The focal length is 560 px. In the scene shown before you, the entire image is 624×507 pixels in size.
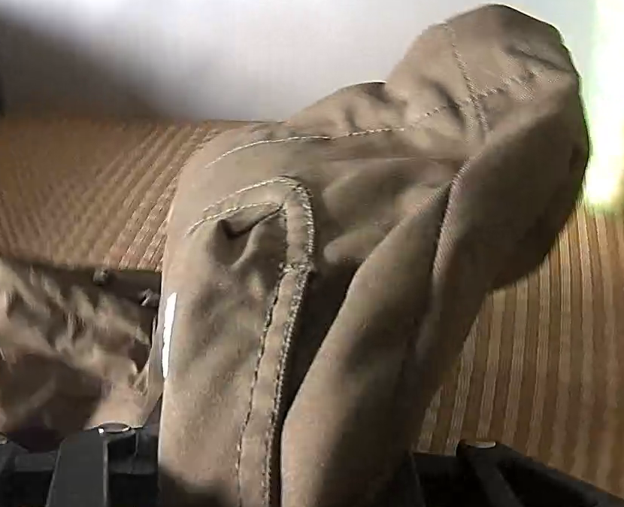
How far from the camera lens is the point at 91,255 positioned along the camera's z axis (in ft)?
1.614

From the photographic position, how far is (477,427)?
0.357 m

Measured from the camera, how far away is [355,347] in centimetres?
8.3

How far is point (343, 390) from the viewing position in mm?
81

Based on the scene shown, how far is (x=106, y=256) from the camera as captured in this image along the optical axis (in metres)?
0.490

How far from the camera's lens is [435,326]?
0.086 m

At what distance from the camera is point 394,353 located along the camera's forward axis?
0.084 meters

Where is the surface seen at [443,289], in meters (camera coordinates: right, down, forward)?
(0.021, 0.005, 0.086)

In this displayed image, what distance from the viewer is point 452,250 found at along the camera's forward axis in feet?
0.285

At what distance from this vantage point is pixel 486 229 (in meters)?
0.089

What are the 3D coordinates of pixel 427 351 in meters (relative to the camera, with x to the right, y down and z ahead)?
(0.018, 0.015, 0.086)
